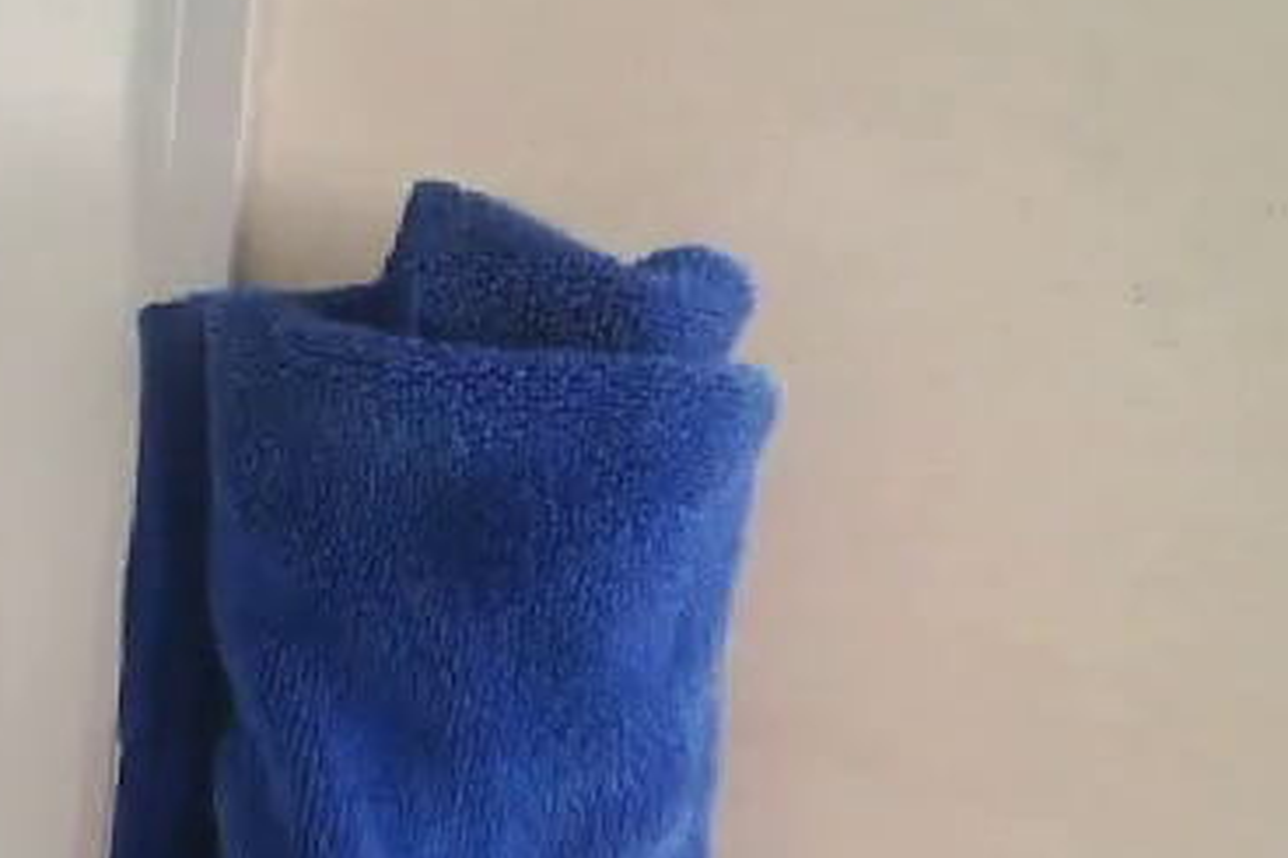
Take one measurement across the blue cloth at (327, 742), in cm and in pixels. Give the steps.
True size: about 7.8 cm
Edges: (120, 728), (710, 769)
Size in the image = sqrt((710 - 120)^2 + (769 - 728)^2) = 591 px
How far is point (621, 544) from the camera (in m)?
0.203
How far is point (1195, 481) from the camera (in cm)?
23.2
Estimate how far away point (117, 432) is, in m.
0.242
